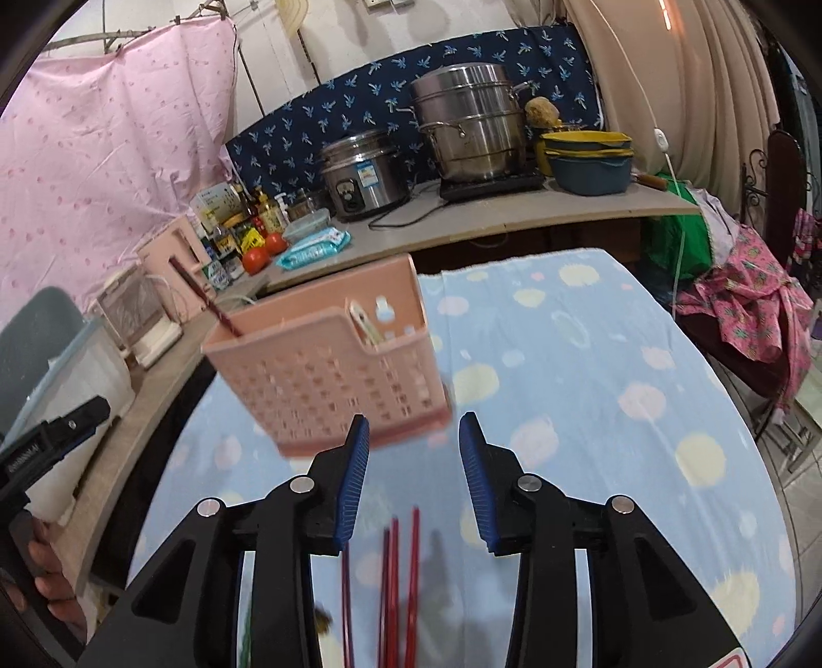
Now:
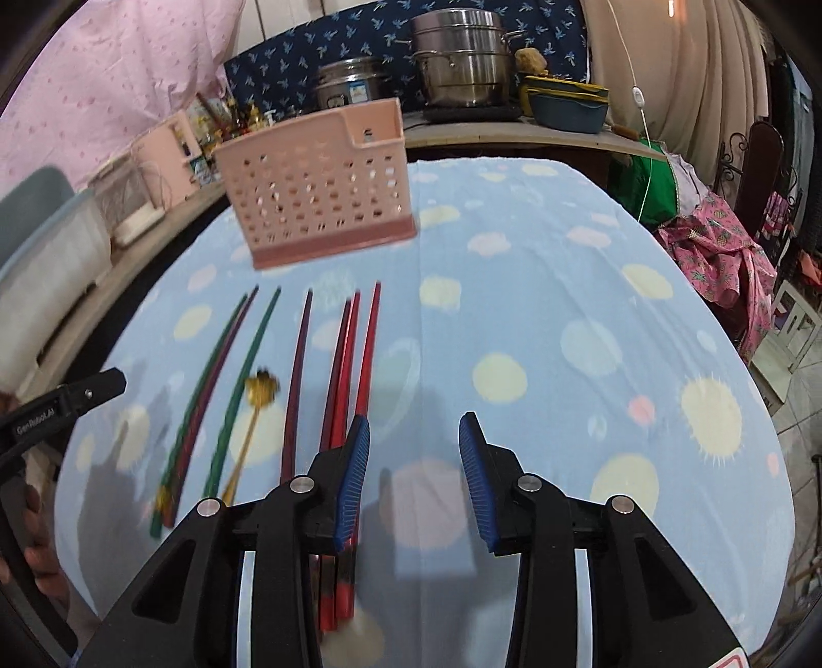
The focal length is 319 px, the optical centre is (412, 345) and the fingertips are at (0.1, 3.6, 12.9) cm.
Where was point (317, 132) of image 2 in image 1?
[321, 338]
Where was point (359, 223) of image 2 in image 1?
[387, 422]
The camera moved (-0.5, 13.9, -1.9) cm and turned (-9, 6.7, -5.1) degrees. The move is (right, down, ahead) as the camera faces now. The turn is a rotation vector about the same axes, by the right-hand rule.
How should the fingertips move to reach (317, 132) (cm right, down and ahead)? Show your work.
In image 1: (321, 338)
Lens distortion: too large to triangulate
Estimated depth: about 22.1 cm
Right of the camera: about -8.2 cm
Down from the camera: about -18.4 cm
Offset = (right, down, depth) - fingertips = (-8.2, -18.4, 22.1) - (0.1, 3.6, 12.9) = (-8.3, -22.0, 9.2) cm
Between the fingers? no
